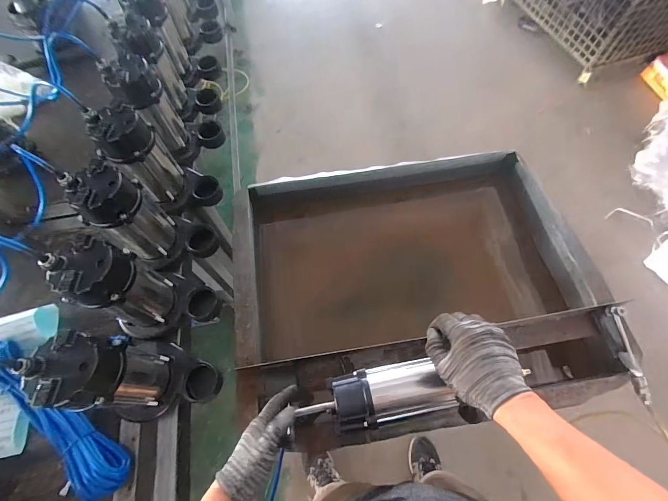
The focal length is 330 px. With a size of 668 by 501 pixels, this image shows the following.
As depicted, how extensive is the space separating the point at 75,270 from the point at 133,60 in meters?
0.45

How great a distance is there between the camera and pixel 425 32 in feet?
7.59

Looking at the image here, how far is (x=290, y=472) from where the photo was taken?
47.52 inches

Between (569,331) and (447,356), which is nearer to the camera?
(447,356)

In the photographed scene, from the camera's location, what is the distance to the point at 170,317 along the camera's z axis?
0.65m

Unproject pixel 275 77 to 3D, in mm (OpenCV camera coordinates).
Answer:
(-375, -1108, 2113)

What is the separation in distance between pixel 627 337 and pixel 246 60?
2.31 metres

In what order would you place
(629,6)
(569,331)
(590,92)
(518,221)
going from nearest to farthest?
(569,331)
(518,221)
(629,6)
(590,92)

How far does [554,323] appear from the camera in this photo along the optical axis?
2.127 feet

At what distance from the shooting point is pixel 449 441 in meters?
1.22

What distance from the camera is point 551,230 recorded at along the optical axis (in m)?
0.76

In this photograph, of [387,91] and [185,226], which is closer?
[185,226]

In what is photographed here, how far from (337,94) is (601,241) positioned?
1.76 m

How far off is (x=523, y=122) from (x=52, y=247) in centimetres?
255.2

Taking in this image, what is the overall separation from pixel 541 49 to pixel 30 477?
2.96 m

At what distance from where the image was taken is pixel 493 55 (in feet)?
7.52

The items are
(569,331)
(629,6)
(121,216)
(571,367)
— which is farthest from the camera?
(629,6)

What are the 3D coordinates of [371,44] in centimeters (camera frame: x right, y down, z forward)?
(26.0, -142.4, 228.5)

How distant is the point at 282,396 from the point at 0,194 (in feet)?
2.61

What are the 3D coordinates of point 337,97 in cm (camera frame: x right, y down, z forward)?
(2.5, -96.9, 208.9)

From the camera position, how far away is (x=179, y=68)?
88.9 centimetres

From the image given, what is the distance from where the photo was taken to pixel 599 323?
2.081 ft

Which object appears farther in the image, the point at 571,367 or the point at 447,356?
the point at 571,367
